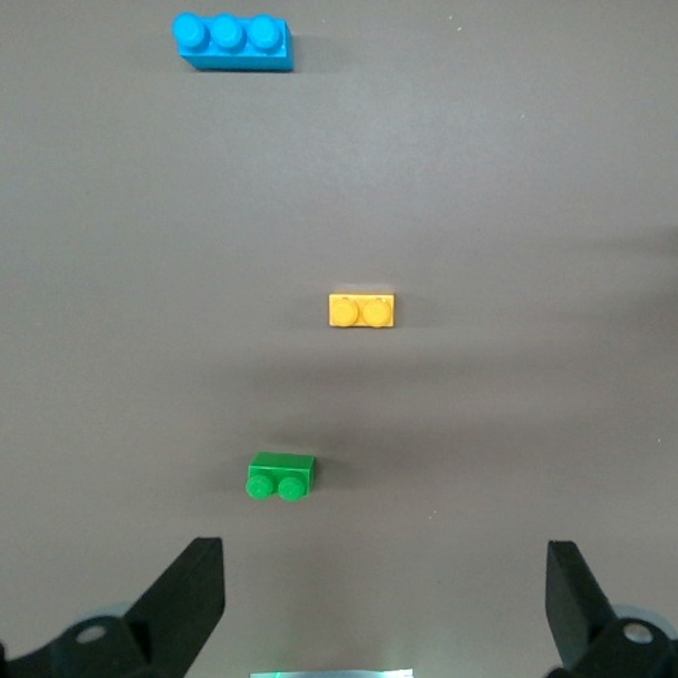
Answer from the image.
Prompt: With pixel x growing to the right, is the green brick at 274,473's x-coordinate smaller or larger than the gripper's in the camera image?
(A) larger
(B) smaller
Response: B

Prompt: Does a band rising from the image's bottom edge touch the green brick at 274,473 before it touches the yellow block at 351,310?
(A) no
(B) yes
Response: B

